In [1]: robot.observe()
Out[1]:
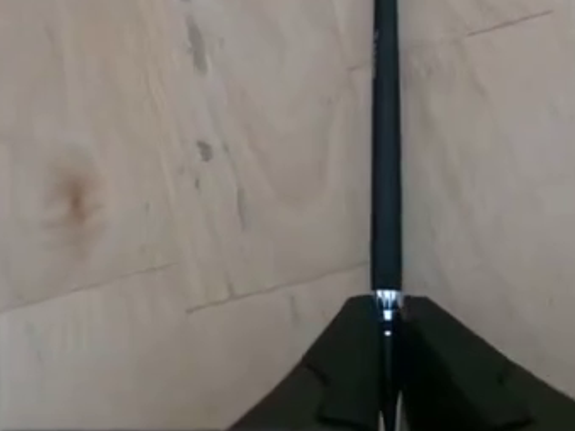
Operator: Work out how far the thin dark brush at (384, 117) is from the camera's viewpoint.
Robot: Around 4.6 in.
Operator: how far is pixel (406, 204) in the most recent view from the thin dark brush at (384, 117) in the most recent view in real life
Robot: Around 0.7 in.
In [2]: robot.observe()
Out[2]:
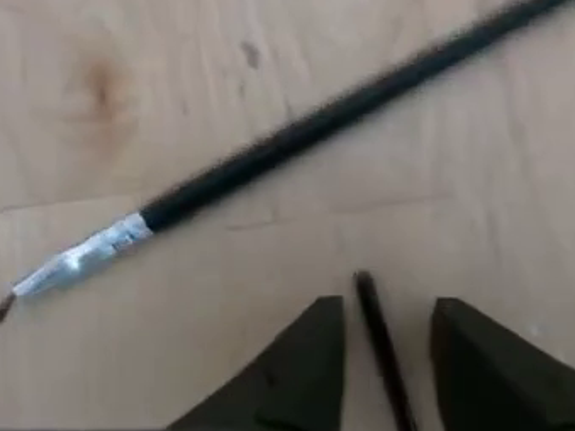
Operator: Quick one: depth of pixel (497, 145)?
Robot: Around 3.9 in.
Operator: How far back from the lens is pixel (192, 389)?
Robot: Around 4.1 in.
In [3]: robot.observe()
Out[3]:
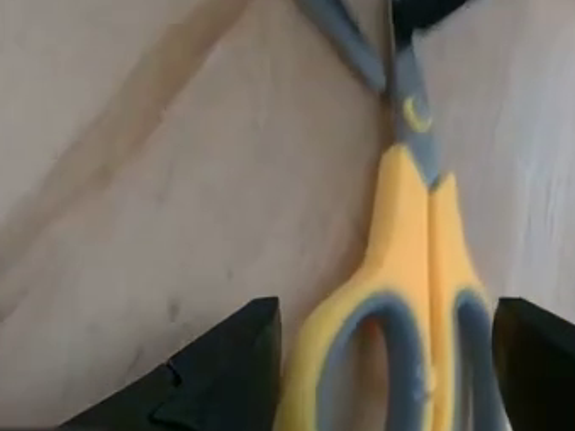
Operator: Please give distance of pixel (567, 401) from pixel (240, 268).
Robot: Around 2.6 in.
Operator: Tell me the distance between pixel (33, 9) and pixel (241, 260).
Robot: Around 2.4 in.
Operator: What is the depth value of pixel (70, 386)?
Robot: Around 3.8 in.
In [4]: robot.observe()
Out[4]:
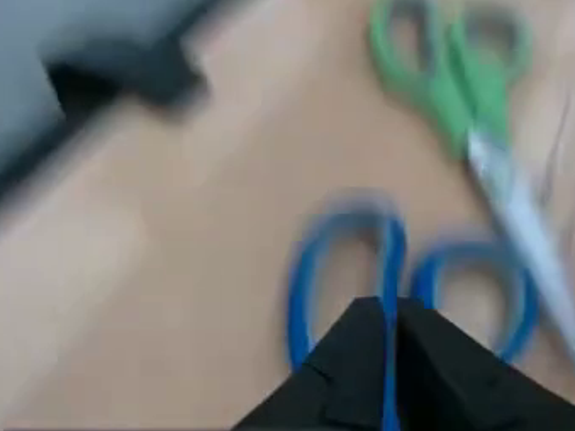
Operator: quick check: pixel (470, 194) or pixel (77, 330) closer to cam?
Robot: Pixel (77, 330).
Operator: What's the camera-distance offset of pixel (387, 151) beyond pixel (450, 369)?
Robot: Around 3.7 in.
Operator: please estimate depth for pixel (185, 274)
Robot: Around 5.5 in.
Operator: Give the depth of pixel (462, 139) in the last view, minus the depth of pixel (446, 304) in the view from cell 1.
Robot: 2.3 in.
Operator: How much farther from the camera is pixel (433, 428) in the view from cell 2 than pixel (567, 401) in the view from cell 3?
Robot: 1.1 in.
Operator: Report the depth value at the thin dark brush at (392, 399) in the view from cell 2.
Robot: Around 4.0 in.
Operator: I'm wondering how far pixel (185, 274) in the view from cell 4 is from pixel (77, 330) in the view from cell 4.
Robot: Around 1.1 in.
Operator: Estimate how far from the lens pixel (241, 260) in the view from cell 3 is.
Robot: Around 4.6 in.
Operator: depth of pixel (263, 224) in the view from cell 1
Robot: Around 4.8 in.
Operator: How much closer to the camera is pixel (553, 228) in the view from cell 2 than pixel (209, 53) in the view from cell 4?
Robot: 3.5 in.
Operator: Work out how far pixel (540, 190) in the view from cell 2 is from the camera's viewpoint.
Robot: Around 3.9 in.
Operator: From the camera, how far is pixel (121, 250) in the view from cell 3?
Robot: Around 4.1 in.
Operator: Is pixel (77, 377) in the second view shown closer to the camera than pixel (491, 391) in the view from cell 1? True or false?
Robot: False.
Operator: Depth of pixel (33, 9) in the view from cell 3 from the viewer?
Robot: Around 4.1 in.
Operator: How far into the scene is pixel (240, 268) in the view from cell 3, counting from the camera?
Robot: Around 4.6 in.
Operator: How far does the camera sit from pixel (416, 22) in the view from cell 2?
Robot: Around 4.0 in.
